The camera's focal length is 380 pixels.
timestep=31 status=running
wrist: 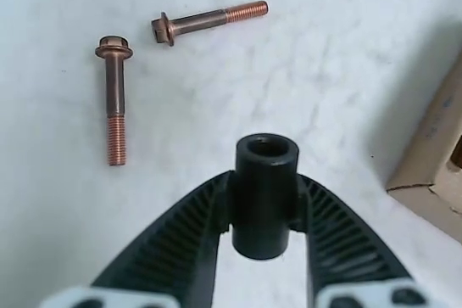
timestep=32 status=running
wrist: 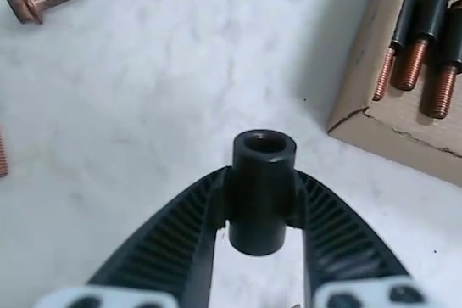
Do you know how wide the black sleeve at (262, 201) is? ~0.9 inches.
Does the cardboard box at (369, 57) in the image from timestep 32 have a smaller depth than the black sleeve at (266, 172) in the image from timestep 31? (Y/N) N.
